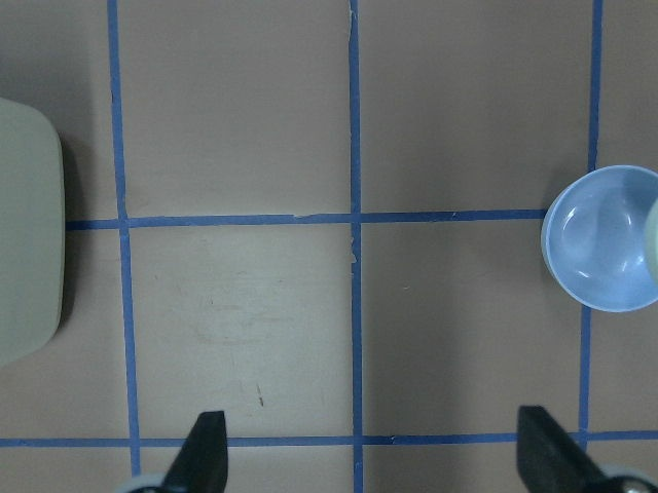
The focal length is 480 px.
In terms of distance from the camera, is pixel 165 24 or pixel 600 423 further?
pixel 600 423

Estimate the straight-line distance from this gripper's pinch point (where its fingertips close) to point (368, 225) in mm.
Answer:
339

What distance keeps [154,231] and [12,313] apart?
0.471 feet

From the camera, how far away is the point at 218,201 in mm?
488

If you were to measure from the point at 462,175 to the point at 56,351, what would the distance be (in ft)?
1.523

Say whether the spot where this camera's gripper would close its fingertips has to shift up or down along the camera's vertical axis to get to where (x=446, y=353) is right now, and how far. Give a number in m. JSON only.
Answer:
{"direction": "down", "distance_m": 0.056}

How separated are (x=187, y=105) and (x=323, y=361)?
298 mm

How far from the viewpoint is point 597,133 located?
48.1 cm

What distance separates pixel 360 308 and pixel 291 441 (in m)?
0.162

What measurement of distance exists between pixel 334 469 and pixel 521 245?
0.310m

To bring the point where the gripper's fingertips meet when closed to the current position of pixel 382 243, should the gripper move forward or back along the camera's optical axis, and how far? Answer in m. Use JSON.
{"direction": "forward", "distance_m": 0.330}

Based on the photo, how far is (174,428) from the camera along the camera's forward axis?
51.0 centimetres

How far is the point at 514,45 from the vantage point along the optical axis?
0.472 metres

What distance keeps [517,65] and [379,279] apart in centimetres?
25.6

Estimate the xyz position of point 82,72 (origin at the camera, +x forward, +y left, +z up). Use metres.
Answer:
(0.478, 0.253, 0.175)

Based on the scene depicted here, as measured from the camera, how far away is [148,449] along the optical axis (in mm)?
513

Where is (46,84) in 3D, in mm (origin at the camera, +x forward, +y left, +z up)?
(479, 290, 163)

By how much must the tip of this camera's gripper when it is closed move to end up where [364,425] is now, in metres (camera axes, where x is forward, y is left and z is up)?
(0.348, -0.021, -0.134)

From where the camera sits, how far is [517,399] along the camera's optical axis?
0.505 metres

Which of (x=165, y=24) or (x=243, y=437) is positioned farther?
(x=243, y=437)

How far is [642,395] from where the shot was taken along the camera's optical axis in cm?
50.4

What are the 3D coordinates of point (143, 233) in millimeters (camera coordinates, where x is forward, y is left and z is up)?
(491, 196, 12)

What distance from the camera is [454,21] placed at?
0.470 m

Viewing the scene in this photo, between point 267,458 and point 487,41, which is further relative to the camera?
point 267,458

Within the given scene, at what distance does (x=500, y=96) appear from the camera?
1.565 feet
